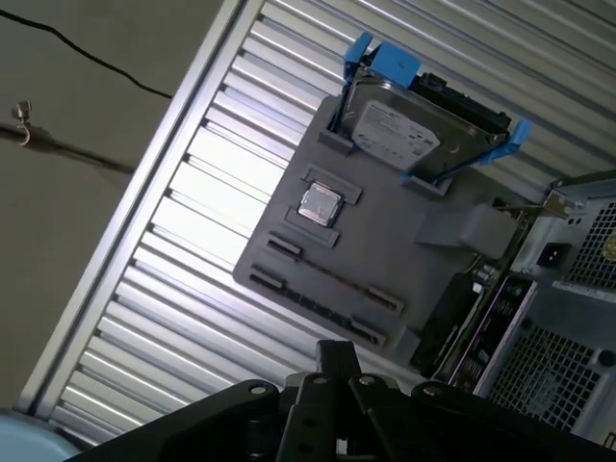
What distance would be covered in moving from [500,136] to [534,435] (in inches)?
7.43

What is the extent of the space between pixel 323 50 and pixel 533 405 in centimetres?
35.6

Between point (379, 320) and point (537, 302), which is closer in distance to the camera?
point (537, 302)

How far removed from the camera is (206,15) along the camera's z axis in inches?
44.65

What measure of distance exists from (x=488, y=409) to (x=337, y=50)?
1.196 ft

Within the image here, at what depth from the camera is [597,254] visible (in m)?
0.30

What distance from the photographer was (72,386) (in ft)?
1.25

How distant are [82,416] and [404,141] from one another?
40.6 cm

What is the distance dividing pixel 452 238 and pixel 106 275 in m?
0.33

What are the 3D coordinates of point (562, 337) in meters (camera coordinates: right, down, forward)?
(0.183, 0.073, 0.271)

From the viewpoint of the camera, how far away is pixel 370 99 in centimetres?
25.5

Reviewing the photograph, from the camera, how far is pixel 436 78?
0.23 meters

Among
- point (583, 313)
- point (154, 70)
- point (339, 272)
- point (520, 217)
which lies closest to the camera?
point (583, 313)

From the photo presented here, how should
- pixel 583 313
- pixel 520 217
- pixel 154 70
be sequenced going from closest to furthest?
pixel 583 313 → pixel 520 217 → pixel 154 70

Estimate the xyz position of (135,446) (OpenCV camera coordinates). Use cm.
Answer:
(-3.6, 4.3, 7.8)

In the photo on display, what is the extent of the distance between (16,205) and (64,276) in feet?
0.88

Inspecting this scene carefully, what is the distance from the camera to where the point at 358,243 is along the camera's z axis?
37.3 cm

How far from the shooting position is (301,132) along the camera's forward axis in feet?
1.24

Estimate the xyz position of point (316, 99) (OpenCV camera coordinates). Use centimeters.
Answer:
(0.7, -13.6, 37.9)

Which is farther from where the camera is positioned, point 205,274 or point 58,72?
point 58,72

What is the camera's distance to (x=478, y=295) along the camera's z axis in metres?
0.30

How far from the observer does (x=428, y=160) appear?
30.5 centimetres

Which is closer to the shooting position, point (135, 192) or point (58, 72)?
point (135, 192)
